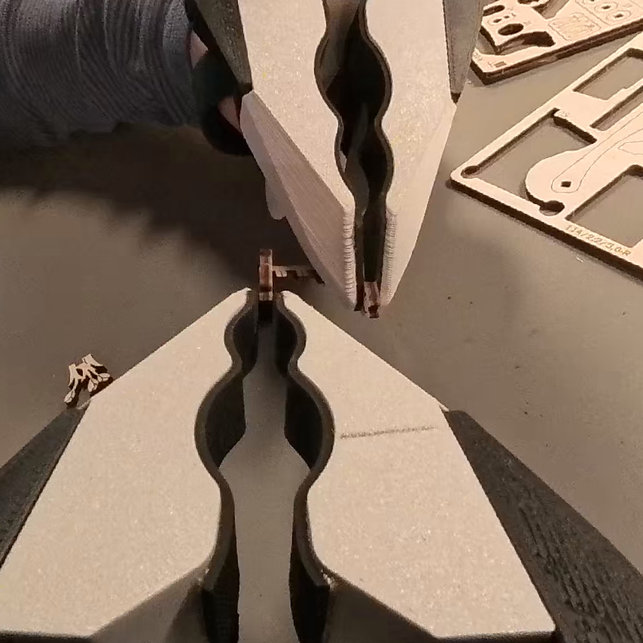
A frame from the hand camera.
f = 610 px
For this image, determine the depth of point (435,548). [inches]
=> Approx. 2.9 in.
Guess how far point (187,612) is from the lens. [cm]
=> Approx. 6.6 cm.
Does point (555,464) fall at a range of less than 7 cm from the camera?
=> No.
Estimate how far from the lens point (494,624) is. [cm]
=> Approx. 6.6 cm.
